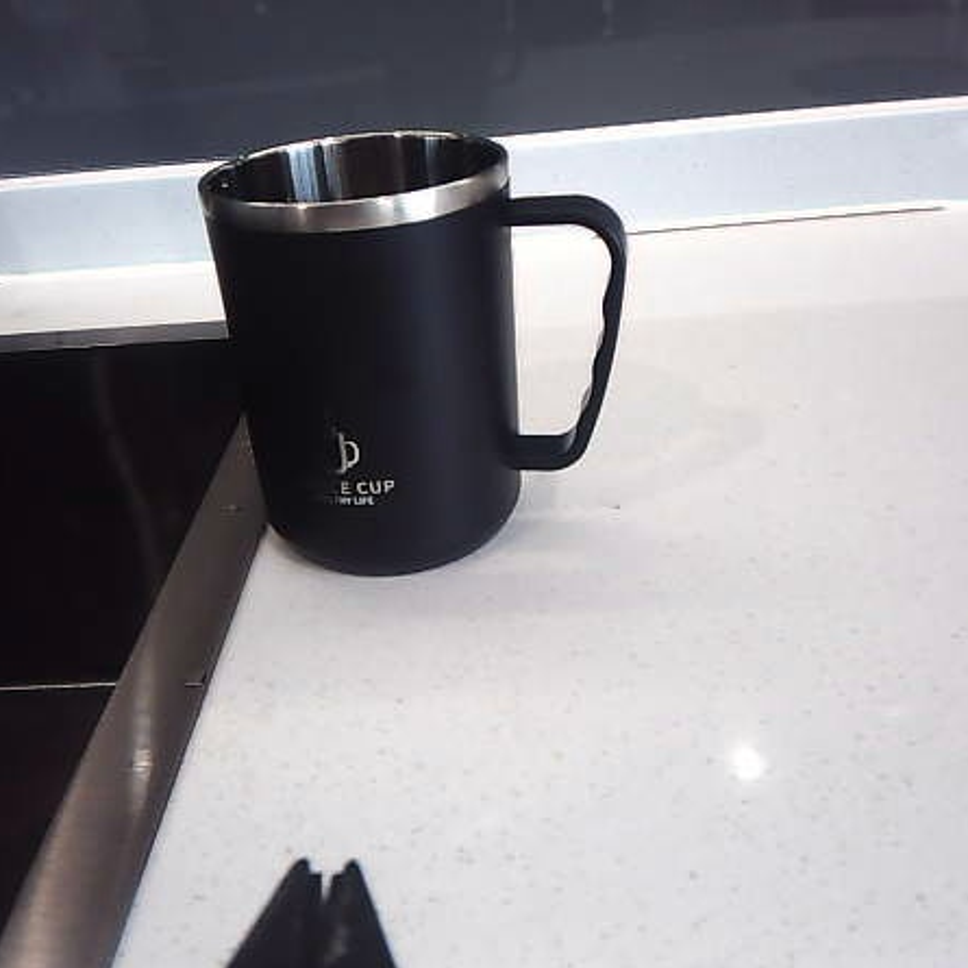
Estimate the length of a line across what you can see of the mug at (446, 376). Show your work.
Actual size ≈ 12.7 cm
Endpoints: (395, 133), (481, 542)
Size in pixels = √((481 - 395)² + (542 - 133)²) = 418 px
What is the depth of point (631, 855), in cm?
20.4
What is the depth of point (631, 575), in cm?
28.7
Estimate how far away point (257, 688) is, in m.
0.257
